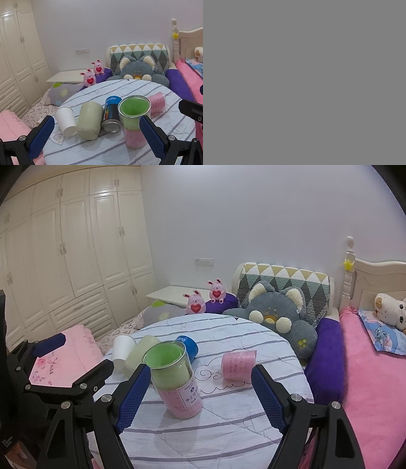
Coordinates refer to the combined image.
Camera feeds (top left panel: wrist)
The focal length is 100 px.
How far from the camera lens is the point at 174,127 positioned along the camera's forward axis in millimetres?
232

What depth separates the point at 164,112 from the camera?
11.71 inches

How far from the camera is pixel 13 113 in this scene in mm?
852

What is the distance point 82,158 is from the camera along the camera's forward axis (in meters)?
0.216

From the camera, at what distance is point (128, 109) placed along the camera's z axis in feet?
0.712

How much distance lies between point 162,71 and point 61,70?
5.497 feet

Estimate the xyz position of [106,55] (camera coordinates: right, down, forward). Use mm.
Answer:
(65, -316, 1187)

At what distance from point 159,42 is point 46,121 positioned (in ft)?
4.224

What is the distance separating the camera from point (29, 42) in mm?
1468

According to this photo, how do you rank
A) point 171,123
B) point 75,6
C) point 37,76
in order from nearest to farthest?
point 171,123
point 75,6
point 37,76

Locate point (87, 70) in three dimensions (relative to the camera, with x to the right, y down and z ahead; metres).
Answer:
(-0.114, -0.098, 0.847)

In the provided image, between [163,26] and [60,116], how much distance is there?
1273mm

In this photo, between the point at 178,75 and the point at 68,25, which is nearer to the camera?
the point at 178,75

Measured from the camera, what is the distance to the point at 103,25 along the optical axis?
1.164 meters

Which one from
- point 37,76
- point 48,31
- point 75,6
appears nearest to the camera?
point 75,6

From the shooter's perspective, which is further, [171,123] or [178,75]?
[178,75]

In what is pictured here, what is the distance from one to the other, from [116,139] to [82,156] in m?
0.109

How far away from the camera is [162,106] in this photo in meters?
0.286

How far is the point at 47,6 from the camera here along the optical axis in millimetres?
1236

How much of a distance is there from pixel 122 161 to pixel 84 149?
11.2 centimetres

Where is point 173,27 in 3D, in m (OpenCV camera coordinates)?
(0.806, -0.621, 0.814)

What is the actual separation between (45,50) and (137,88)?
1.908 metres
